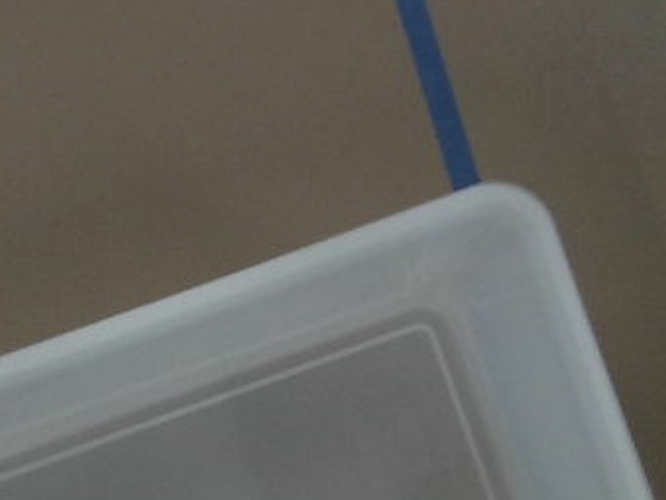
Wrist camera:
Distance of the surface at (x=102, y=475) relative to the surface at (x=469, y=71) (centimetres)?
19.1 cm
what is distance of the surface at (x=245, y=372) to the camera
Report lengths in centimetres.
30.7 cm
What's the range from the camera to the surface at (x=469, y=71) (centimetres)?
33.3 cm
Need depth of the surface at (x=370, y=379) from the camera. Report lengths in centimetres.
31.2 cm
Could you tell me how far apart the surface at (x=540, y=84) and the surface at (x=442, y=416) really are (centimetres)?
12.4 cm
